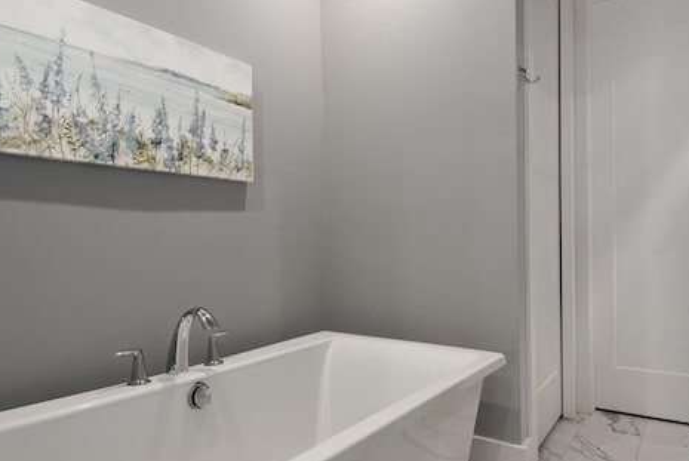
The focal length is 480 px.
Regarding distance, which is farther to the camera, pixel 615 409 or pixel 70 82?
pixel 615 409

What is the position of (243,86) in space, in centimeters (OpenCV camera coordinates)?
(-41, -59, 204)

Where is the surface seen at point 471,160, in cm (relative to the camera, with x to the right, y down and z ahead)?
(54, -29, 201)

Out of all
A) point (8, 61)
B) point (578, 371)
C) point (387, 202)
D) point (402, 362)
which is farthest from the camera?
point (578, 371)

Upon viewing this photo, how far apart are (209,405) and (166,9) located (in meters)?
1.39

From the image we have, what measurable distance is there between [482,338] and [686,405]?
1409 mm

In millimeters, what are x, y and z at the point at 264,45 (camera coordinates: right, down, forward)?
(-348, -818, 2187)

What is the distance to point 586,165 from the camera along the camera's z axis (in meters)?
2.67

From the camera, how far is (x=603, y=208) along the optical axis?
2.64 metres

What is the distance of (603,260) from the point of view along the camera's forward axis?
264cm

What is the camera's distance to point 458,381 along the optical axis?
138cm

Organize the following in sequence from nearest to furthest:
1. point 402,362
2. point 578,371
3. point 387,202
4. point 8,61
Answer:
point 8,61, point 402,362, point 387,202, point 578,371

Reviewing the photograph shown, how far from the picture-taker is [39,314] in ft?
4.78

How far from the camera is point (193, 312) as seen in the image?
1.55m

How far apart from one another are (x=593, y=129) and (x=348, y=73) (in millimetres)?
1443

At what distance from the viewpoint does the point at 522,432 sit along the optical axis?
1.89 m

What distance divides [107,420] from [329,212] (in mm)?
1401

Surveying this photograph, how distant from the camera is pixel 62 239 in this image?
151 centimetres

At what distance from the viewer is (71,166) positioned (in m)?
1.54

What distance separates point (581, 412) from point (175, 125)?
258 centimetres

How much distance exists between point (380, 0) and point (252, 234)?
124 centimetres

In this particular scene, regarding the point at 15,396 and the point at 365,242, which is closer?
the point at 15,396

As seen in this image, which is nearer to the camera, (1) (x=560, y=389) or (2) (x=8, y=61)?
(2) (x=8, y=61)
